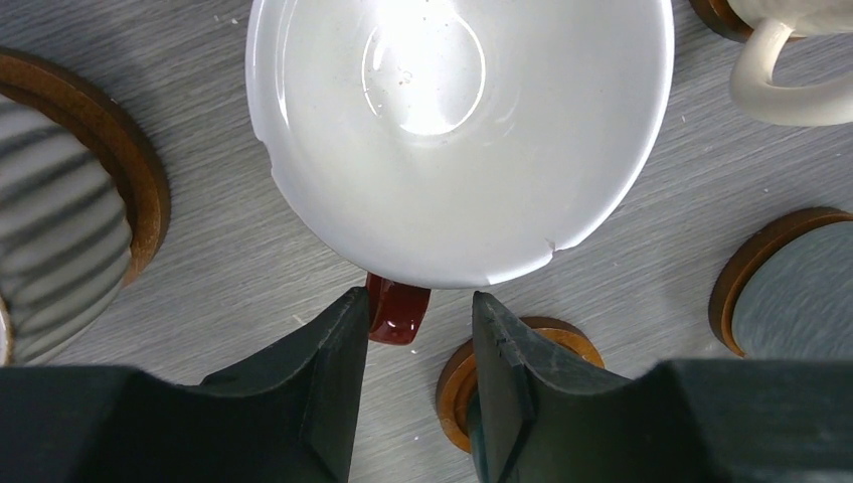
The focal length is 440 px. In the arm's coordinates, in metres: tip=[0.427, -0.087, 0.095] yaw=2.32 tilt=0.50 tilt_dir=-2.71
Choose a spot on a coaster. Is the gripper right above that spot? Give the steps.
Coaster: pixel (36, 83)
Where the gripper would land: (418, 296)
Gap right in the picture ≈ -0.131 m
Gap up in the picture ≈ 0.067 m
Picture right, in the arm's axes = (cos(yaw), sin(yaw)) = (cos(2.32), sin(2.32)) = (-0.681, 0.732)
Picture up, in the arm's axes = (-sin(yaw), cos(yaw)) = (-0.732, -0.681)
Move = gap right * picture right + gap up * picture up = -0.131 * (-0.681, 0.732) + 0.067 * (-0.732, -0.681) = (0.040, -0.142) m
Goal = tip + move = (0.427, -0.087) + (0.040, -0.142) = (0.467, -0.229) m
Length of the move = sqrt(0.040^2 + (-0.142)^2) = 0.148 m
Lined up (within 0.02 m)? 0.148 >= 0.02, so no
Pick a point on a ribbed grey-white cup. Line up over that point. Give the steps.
Ribbed grey-white cup: pixel (63, 220)
Where the gripper would land: (418, 296)
Gap right in the picture ≈ -0.109 m
Gap up in the picture ≈ 0.030 m
Picture right, in the arm's axes = (cos(yaw), sin(yaw)) = (cos(2.32), sin(2.32)) = (-0.681, 0.732)
Picture up, in the arm's axes = (-sin(yaw), cos(yaw)) = (-0.732, -0.681)
Move = gap right * picture right + gap up * picture up = -0.109 * (-0.681, 0.732) + 0.030 * (-0.732, -0.681) = (0.052, -0.100) m
Goal = tip + move = (0.427, -0.087) + (0.052, -0.100) = (0.479, -0.187) m
Length of the move = sqrt(0.052^2 + (-0.100)^2) = 0.113 m
Lined up already (within 0.02 m)? 0.113 >= 0.02, so no
